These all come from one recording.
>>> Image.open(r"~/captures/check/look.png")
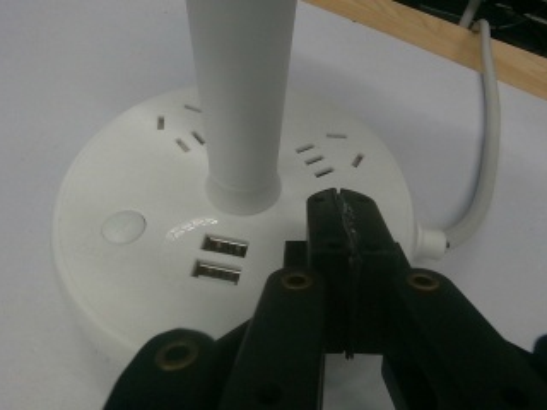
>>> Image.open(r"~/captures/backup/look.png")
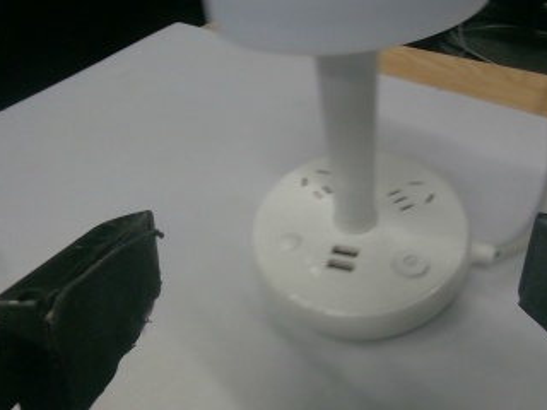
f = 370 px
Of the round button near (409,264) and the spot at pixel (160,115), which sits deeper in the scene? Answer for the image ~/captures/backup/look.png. spot at pixel (160,115)
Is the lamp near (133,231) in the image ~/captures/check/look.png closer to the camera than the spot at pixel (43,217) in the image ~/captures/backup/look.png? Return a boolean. true
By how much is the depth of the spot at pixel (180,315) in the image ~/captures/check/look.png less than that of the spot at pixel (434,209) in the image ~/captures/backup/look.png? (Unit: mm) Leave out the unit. 94
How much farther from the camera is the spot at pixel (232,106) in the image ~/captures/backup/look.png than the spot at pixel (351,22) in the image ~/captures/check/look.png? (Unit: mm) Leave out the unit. 107
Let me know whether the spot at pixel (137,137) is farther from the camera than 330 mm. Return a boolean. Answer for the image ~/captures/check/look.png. false
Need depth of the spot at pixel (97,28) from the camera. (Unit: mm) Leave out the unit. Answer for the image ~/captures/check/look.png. 225
